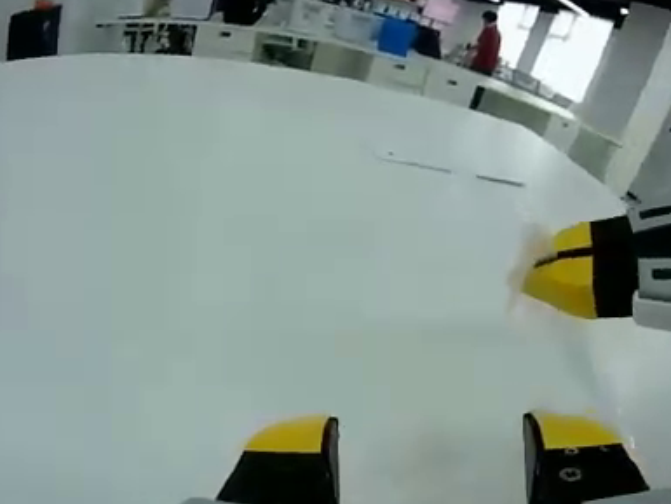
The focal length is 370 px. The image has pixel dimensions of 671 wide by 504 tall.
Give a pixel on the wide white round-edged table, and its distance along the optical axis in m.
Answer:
(175, 227), 0.325 m

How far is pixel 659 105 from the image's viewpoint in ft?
8.734

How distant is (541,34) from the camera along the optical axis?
4559 mm

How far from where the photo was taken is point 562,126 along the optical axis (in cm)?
244.6

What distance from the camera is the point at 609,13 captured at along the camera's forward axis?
3.283 metres

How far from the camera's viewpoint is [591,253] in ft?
0.522

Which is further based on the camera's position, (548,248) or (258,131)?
(258,131)

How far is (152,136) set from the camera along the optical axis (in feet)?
1.520

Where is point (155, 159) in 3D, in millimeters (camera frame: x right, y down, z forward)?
(-232, -111, 418)

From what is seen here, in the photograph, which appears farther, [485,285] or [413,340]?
[485,285]

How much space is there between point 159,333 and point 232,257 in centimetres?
9.9

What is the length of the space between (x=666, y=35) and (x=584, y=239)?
4.407m

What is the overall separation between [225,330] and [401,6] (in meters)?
5.780

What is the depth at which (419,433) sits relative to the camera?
206 millimetres

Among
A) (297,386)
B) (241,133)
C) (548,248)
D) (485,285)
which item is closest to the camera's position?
(548,248)

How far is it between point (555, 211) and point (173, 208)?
57.4 centimetres

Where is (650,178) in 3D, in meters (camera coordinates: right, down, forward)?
(3.949, -0.971, 3.379)

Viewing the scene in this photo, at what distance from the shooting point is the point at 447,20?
4.094 m

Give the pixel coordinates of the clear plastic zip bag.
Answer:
[523, 252]
